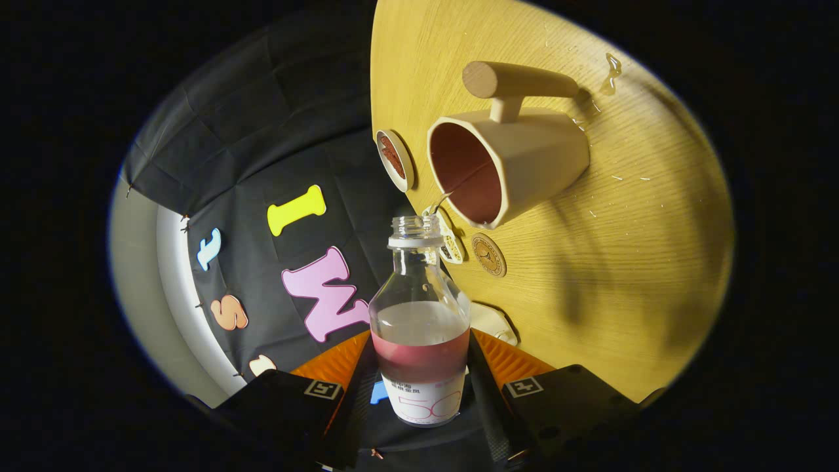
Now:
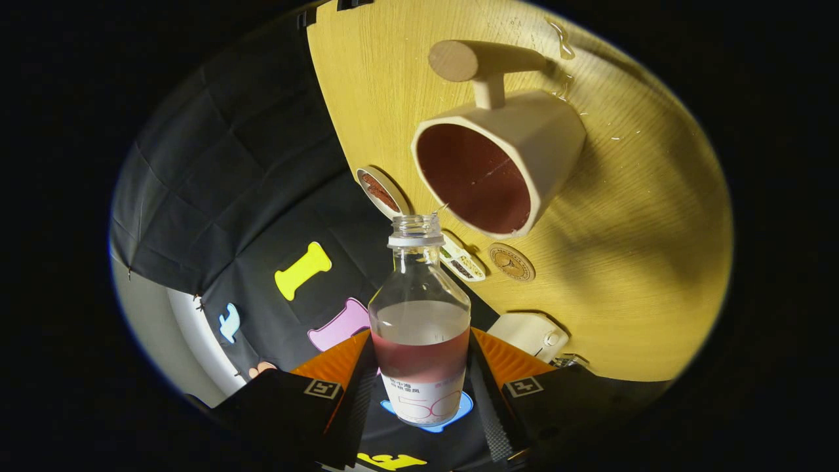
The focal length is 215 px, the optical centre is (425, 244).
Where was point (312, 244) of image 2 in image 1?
[313, 186]
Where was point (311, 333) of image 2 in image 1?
[285, 273]
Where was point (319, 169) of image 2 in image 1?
[343, 120]
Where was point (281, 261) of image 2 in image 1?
[279, 196]
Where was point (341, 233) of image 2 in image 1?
[344, 183]
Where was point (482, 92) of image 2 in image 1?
[498, 107]
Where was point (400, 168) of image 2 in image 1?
[418, 140]
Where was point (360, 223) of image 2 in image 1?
[365, 179]
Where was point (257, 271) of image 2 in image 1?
[252, 201]
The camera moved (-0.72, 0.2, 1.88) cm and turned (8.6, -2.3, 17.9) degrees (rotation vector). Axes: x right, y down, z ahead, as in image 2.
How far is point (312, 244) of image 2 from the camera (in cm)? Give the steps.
Match in image 1: (313, 186)
Lens distortion: too large to triangulate
Depth by eye ≈ 85.5 cm
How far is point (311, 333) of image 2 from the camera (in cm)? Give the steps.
Match in image 1: (285, 273)
Lens distortion: too large to triangulate
Depth by eye ≈ 71.1 cm
